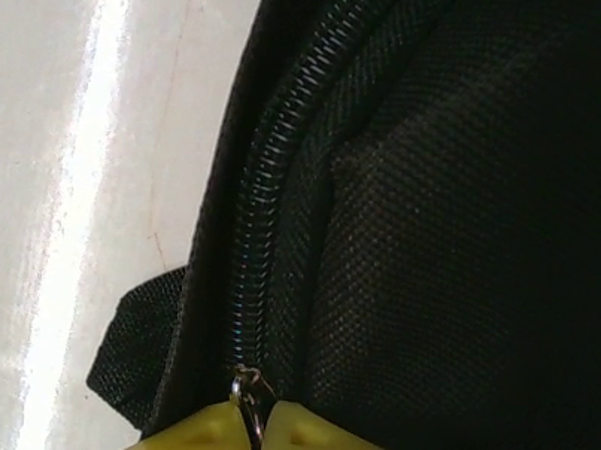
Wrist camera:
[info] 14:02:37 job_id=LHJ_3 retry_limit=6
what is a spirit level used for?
it's used to check whether a surface is level or plumb.
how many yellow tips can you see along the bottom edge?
there are two.
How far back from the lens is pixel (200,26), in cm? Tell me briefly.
About 15.4 cm from the camera.
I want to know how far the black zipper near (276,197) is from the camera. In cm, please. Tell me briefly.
9.5 cm or so.
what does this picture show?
it's a close-up of a black zipper on dark woven fabric, with yellow gripper tips around a shiny metal piece at the bottom.
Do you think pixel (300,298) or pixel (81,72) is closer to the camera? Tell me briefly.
I'd say pixel (300,298).
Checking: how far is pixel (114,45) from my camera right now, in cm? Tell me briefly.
15.3 cm or so.
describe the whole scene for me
a black woven fabric item with a curved black zipper fills most of the view, and a small fabric tab sticks out on its left. yellow gripper tips are at the bottom edge, right by a shiny metal piece at the end of the zipper. on the left is a pale, shiny surface with a bright streak of reflected light.
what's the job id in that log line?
the job id is LHJ_3.
